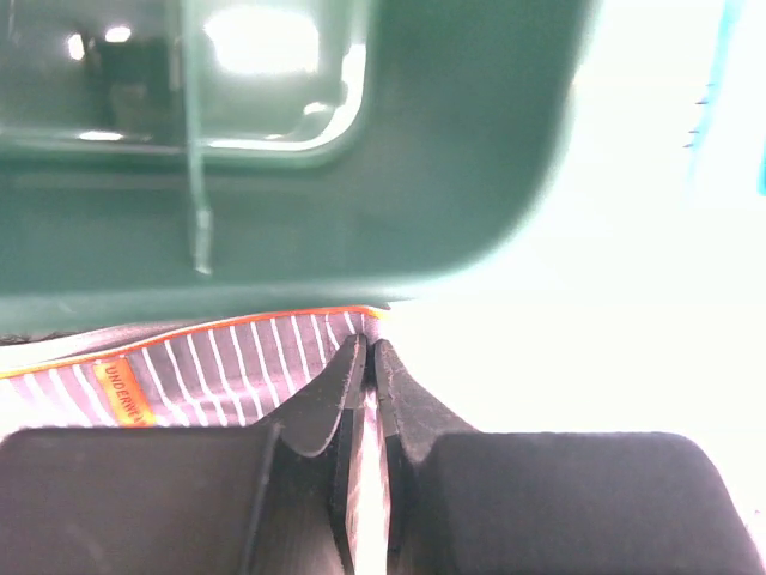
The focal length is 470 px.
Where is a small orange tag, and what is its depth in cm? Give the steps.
Location: (115, 376)
Edge pixels: (109, 402), (140, 387)
Size in pixels = sqrt((140 - 109)^2 + (402 - 387)^2) = 34 px
Physical size ≈ 1.1 cm
Depth = focal length * physical size / size in pixels = 470 * 1.1 / 34 = 15.2 cm
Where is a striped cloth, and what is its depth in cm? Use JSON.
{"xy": [224, 371], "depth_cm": 15.8}
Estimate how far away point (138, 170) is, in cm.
13.1
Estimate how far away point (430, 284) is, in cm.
8.7
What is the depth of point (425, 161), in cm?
12.2
